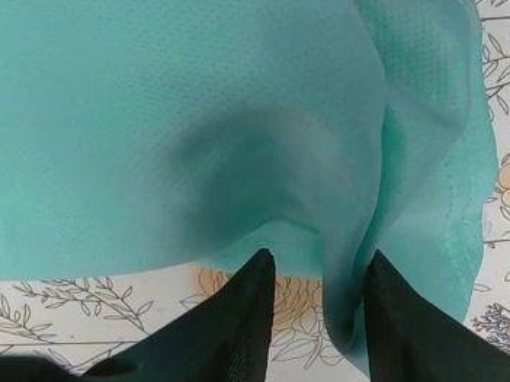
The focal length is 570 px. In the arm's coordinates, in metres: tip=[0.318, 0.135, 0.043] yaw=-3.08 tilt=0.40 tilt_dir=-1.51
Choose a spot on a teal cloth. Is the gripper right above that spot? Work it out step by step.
Teal cloth: pixel (150, 50)
Where the gripper would land: (317, 261)
Error right in the picture ≈ -0.041 m
Error up in the picture ≈ 0.052 m
Picture right, in the arm's axes = (cos(yaw), sin(yaw)) = (cos(-3.08), sin(-3.08)) = (-0.998, -0.062)
Picture up, in the arm's axes = (-sin(yaw), cos(yaw)) = (0.062, -0.998)
Move = error right × picture right + error up × picture up = -0.041 × (-0.998, -0.062) + 0.052 × (0.062, -0.998) = (0.044, -0.049) m
New position = tip + move = (0.318, 0.135) + (0.044, -0.049) = (0.362, 0.086) m
Length of the move = √(0.044² + (-0.049)²) = 0.066 m
Lined up (within 0.02 m)? 0.066 ≥ 0.02, so no
